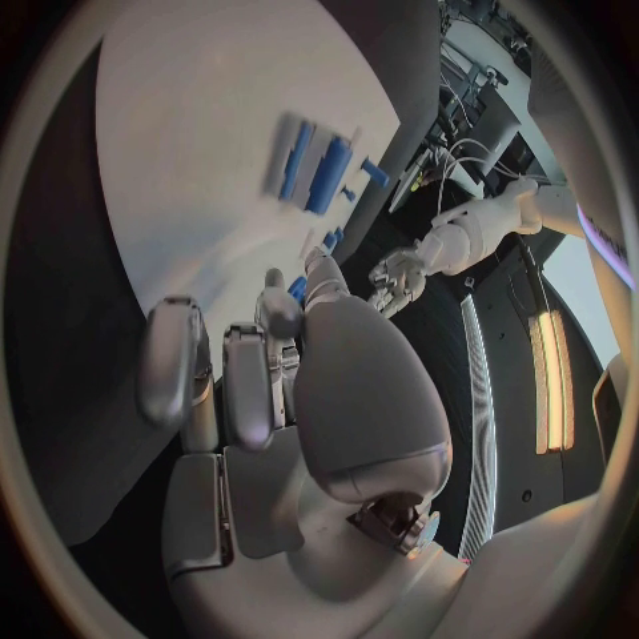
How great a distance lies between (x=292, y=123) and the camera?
90mm

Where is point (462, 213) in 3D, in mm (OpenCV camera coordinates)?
(328, -186, 292)

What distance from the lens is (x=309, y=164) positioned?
0.123 metres

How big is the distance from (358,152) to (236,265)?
182mm

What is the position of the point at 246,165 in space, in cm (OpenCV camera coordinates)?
(-4.3, -7.8, 9.5)

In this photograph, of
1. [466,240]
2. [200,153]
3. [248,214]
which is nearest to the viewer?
[200,153]

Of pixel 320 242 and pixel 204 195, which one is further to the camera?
pixel 320 242

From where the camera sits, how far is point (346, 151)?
11.9cm

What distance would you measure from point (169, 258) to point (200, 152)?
55 mm

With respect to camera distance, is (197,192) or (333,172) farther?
(333,172)

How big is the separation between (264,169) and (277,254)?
10.5 centimetres

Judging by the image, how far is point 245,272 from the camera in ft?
0.572

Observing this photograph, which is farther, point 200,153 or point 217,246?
point 217,246

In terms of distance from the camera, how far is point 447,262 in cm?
31.0

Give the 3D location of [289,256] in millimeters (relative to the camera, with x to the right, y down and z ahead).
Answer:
(-34, -68, 240)

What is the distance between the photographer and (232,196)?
4.02 inches

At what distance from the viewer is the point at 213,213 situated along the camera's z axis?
9.9cm

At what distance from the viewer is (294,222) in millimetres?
194

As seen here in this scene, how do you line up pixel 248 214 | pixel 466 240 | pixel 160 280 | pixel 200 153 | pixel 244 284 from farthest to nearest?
pixel 466 240 → pixel 244 284 → pixel 248 214 → pixel 160 280 → pixel 200 153

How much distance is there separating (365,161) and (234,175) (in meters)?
0.195

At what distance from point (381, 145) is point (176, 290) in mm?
318

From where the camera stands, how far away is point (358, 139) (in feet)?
0.546

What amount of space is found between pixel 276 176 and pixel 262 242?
0.061 metres
